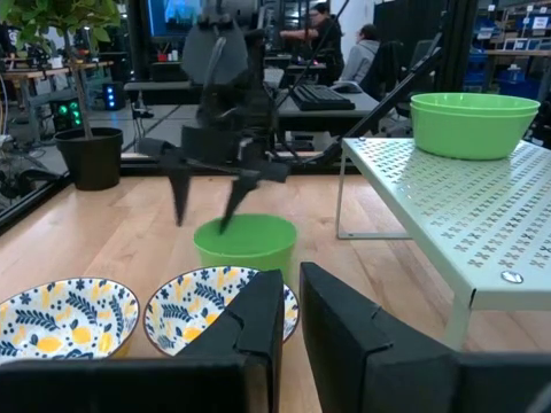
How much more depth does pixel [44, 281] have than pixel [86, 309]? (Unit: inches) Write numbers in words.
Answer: four inches
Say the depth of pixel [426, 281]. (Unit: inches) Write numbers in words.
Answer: seventeen inches
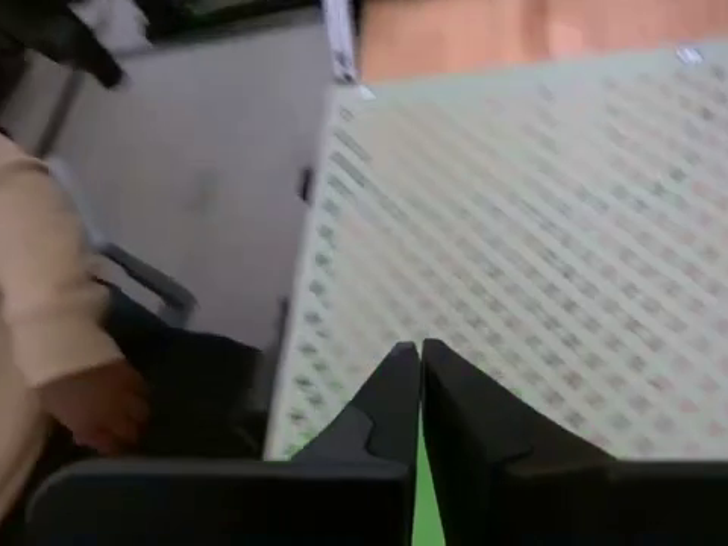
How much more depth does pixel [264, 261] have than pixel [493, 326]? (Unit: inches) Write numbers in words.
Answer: forty-three inches
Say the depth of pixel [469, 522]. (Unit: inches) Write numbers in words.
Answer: three inches
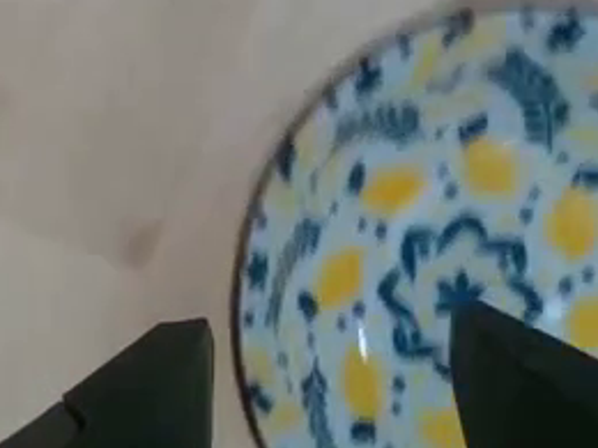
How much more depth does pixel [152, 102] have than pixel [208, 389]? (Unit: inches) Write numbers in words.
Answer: four inches
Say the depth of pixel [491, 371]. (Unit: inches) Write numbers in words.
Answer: four inches
